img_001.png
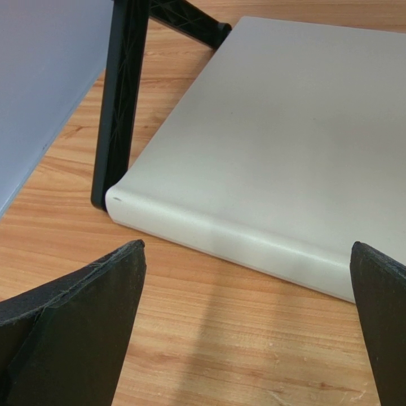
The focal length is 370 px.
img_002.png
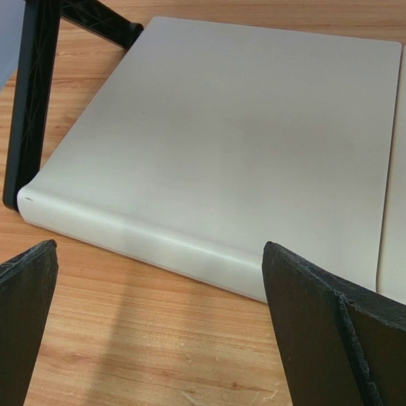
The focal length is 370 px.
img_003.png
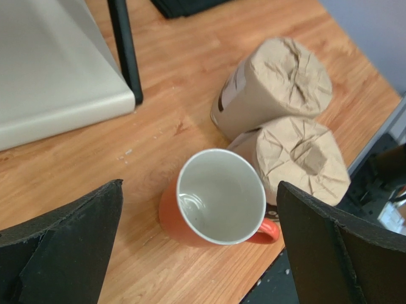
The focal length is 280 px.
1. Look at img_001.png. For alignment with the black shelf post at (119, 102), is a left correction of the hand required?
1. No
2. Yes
2
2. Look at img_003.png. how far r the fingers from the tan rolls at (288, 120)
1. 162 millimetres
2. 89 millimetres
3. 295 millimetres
1
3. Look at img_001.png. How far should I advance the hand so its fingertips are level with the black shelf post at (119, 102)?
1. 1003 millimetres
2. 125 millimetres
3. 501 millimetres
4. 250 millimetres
2
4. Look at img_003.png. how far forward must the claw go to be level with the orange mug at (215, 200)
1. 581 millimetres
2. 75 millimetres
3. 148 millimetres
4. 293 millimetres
2
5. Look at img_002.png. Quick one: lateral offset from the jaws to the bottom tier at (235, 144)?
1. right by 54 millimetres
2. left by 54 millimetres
1
